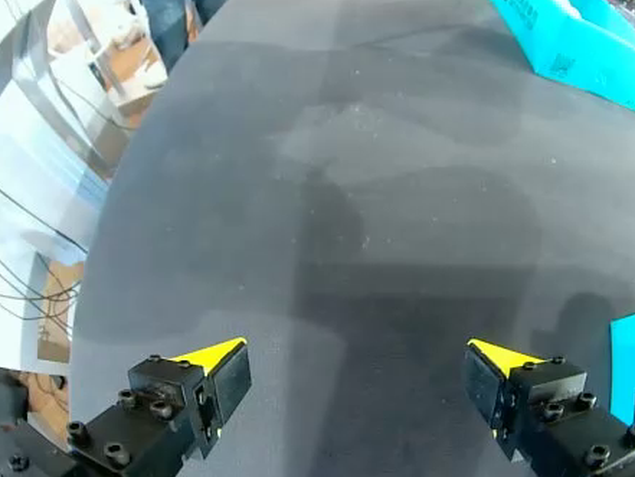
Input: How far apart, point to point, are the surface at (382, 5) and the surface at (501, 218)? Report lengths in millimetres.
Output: About 496 mm
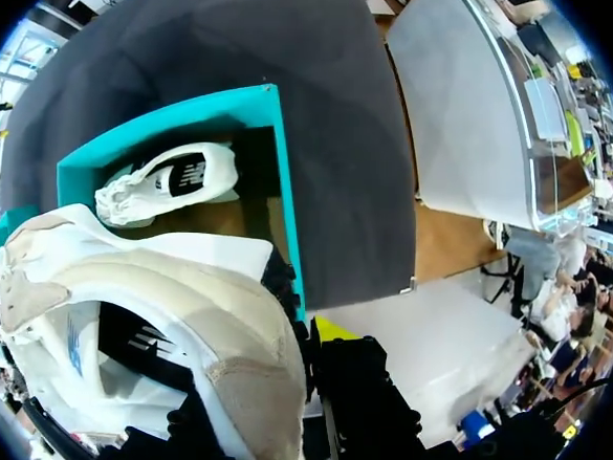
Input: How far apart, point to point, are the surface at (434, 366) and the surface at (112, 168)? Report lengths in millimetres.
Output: About 2147 mm
